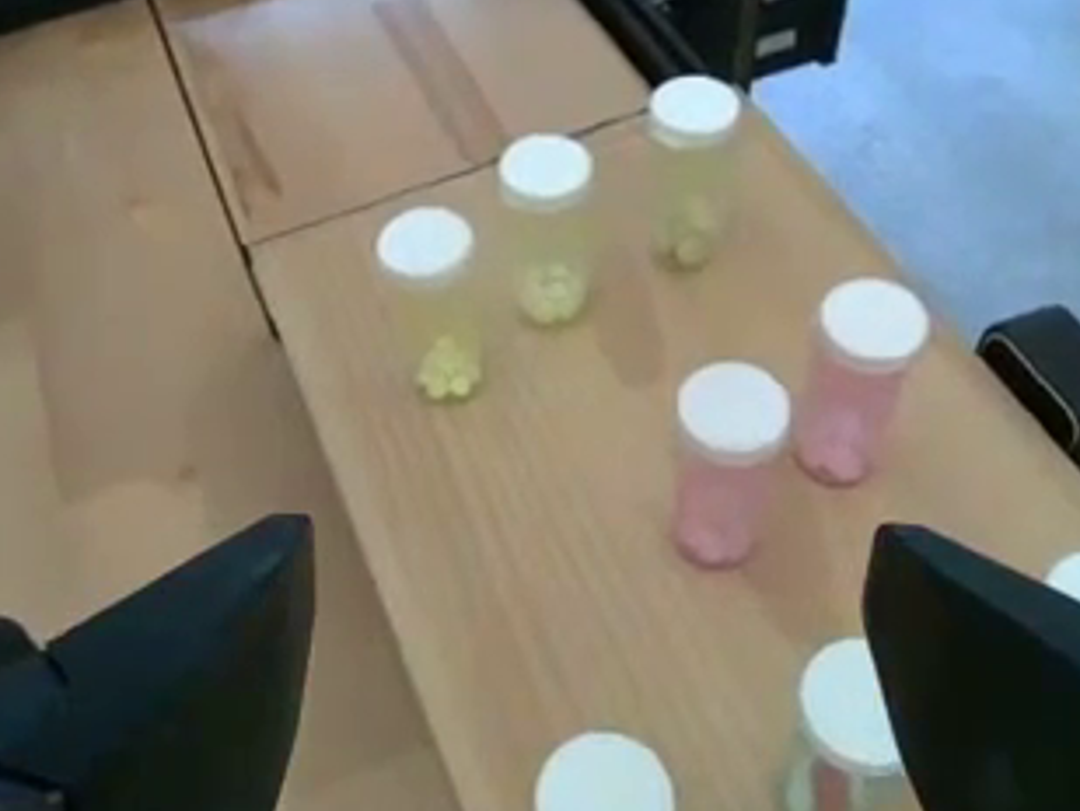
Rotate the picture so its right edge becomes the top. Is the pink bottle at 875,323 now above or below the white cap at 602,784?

above

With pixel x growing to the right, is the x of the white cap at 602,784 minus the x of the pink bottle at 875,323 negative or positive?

negative

